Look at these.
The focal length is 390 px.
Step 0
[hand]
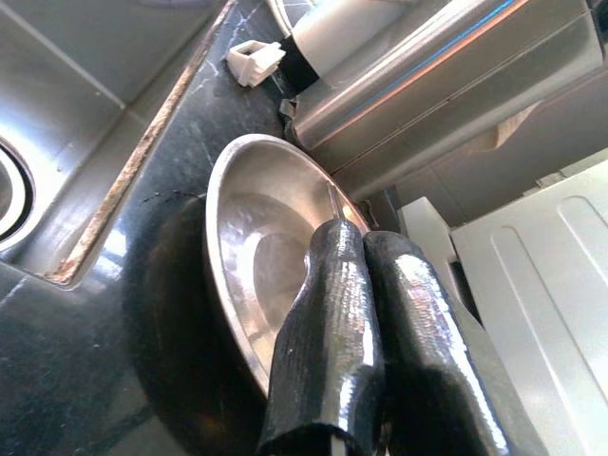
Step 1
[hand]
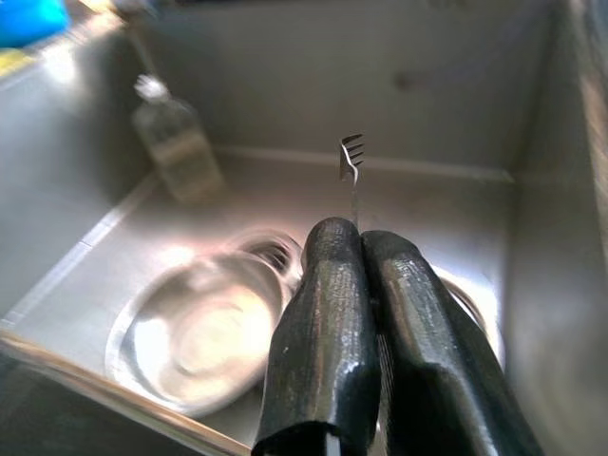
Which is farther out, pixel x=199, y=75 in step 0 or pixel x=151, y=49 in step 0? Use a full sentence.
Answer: As for pixel x=199, y=75 in step 0 and pixel x=151, y=49 in step 0, the farther away is pixel x=151, y=49 in step 0.
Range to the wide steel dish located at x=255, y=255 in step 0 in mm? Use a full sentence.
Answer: The distance from the camera to the wide steel dish located at x=255, y=255 in step 0 is 230 millimeters.
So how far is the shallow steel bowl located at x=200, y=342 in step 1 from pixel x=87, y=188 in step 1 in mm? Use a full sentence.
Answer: The estimated distance from pixel x=87, y=188 in step 1 to the shallow steel bowl located at x=200, y=342 in step 1 is 286 millimeters.
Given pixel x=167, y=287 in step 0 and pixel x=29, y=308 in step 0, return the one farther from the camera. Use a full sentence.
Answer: Measured from the camera, the farther of pixel x=167, y=287 in step 0 and pixel x=29, y=308 in step 0 is pixel x=167, y=287 in step 0.
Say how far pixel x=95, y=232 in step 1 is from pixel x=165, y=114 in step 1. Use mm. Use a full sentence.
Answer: From pixel x=95, y=232 in step 1 to pixel x=165, y=114 in step 1 it is 200 millimeters.
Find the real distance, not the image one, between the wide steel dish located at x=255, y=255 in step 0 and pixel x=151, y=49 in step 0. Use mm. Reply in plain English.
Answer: Straight-line distance, the wide steel dish located at x=255, y=255 in step 0 to pixel x=151, y=49 in step 0: 379 millimeters.
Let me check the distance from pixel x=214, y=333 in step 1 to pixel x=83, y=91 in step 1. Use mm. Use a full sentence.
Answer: The Euclidean distance from pixel x=214, y=333 in step 1 to pixel x=83, y=91 in step 1 measures 364 millimeters.
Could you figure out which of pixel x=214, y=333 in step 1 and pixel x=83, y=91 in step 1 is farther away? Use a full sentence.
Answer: From the camera's viewpoint, the farther of pixel x=214, y=333 in step 1 and pixel x=83, y=91 in step 1 is pixel x=83, y=91 in step 1.
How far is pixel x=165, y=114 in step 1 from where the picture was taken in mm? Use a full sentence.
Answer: The distance between the lens and pixel x=165, y=114 in step 1 is 498 millimeters.
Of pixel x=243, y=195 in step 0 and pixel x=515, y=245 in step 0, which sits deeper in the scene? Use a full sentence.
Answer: Between pixel x=243, y=195 in step 0 and pixel x=515, y=245 in step 0, the more distant from the lens is pixel x=515, y=245 in step 0.
